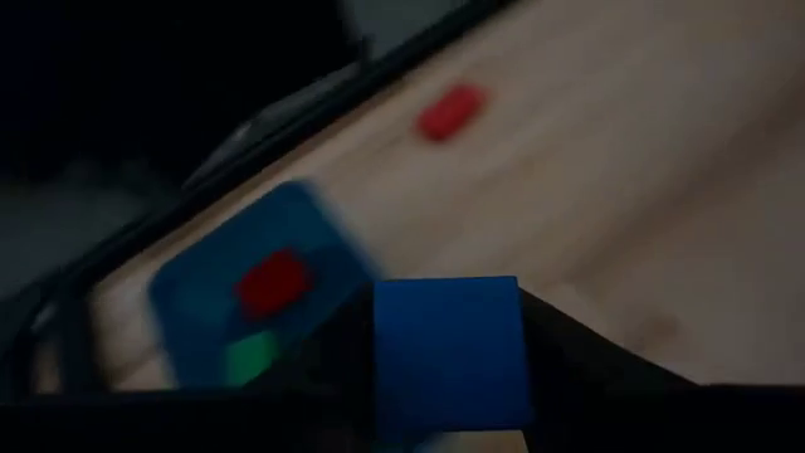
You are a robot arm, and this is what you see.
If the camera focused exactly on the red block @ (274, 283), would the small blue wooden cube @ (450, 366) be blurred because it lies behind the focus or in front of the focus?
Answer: in front of the focus
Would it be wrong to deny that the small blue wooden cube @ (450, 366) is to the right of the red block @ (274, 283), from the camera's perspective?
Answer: yes
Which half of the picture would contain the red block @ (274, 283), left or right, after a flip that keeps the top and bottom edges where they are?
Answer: right
